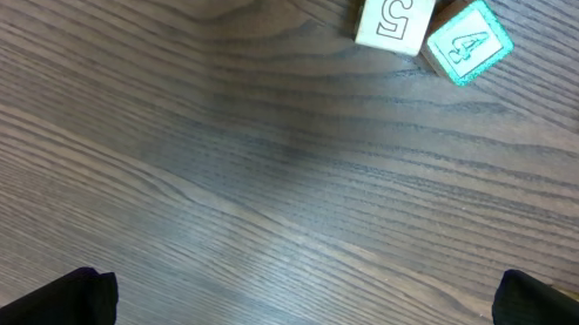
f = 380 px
Q: Give the depth of the spot at (106,100) relative to the camera. A rough figure will do.
A: I'd estimate 0.24 meters.
Q: Please give distance of the spot at (188,83) from the spot at (318,82). A rough figure will do.
A: I get 0.08 meters.
Q: Identify whichever of the spot at (65,174) and the spot at (413,102) lies farther from the camera.
A: The spot at (65,174) is the farther one.
Q: What is the distance between the camera and the spot at (304,131)? A rough figure will do.
A: The camera is 0.23 meters from the spot at (304,131).
Q: Tell me how far it is between the spot at (413,102) and the spot at (304,131). A rough figure will do.
A: Straight line: 0.06 meters.
Q: How far into the scene is the spot at (76,11), counting from the camera? A rough figure will do.
A: Its depth is about 0.22 meters.
